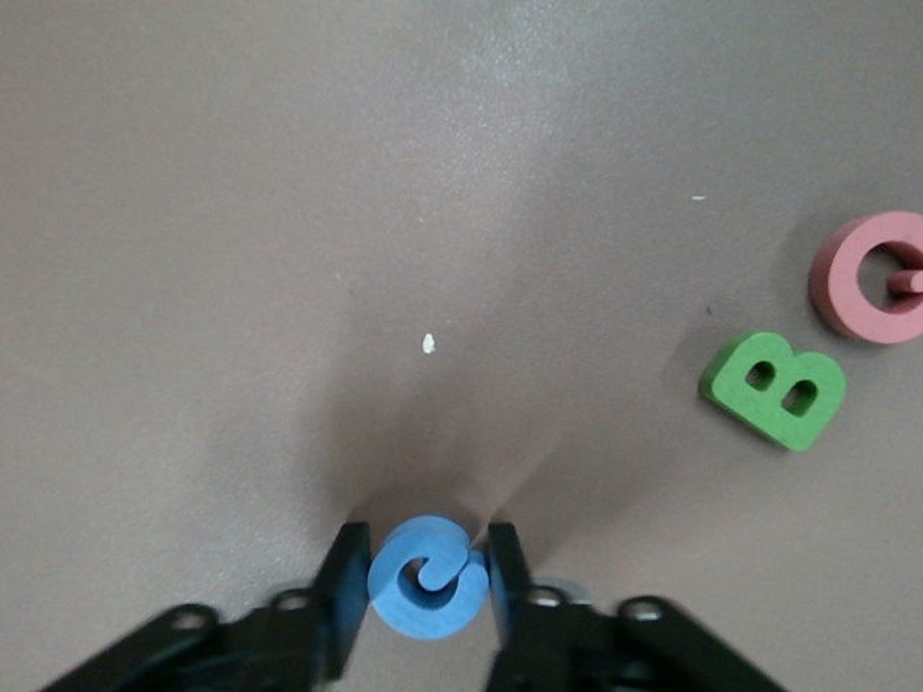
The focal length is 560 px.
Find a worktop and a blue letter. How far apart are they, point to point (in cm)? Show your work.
Worktop: pixel (434, 216), depth ≈ 14.8 cm
Blue letter: pixel (426, 578), depth ≈ 15.0 cm
Offset across the image ≈ 9.7 cm
Depth offset = 15.0 - 14.8 = 0.2 cm
Total distance = √(offset across the image² + depth offset²) = √(9.7² + 0.2²) = 9.7 cm
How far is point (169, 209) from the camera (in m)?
0.15
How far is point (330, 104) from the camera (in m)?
0.15
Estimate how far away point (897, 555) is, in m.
0.16
